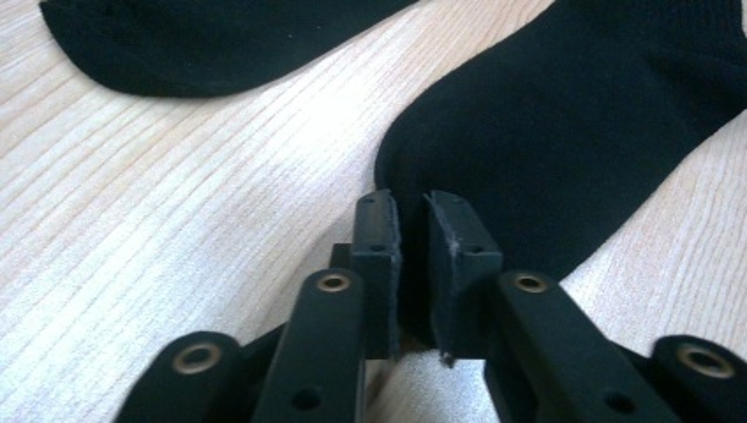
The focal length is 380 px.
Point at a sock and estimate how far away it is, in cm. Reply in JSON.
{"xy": [550, 133], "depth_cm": 12.1}
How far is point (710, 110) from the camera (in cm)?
14.6
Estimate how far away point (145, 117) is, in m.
0.119
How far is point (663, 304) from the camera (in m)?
0.113
